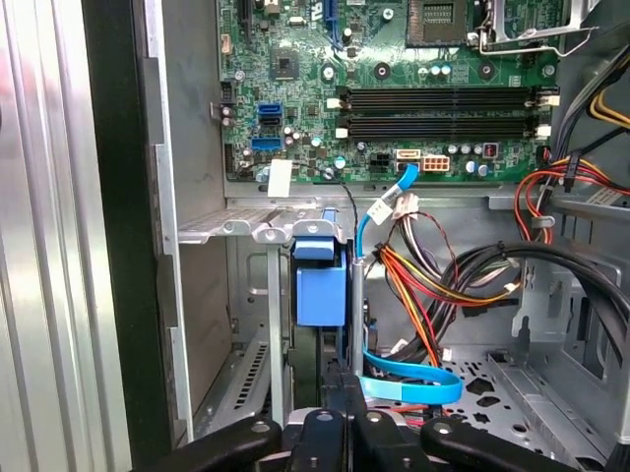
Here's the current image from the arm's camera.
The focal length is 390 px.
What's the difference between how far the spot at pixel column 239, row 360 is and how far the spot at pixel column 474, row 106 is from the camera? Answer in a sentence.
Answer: The spot at pixel column 239, row 360 sits deeper in the scene than the spot at pixel column 474, row 106, by 4.6 cm.
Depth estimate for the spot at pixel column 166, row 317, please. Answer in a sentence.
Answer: The camera is separated from the spot at pixel column 166, row 317 by 16.6 cm.
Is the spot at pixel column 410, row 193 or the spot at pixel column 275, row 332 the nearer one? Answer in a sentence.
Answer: The nearer to the camera, of the spot at pixel column 410, row 193 and the spot at pixel column 275, row 332, is the spot at pixel column 275, row 332.
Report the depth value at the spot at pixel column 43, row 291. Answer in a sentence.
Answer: The camera sees the spot at pixel column 43, row 291 at a depth of 35.2 cm.
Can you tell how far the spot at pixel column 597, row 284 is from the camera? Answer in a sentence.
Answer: The spot at pixel column 597, row 284 sits 21.7 cm from the camera.
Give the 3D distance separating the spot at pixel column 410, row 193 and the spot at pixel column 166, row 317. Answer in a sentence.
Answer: Taking depth into account, the spot at pixel column 410, row 193 and the spot at pixel column 166, row 317 are 21.2 cm apart.
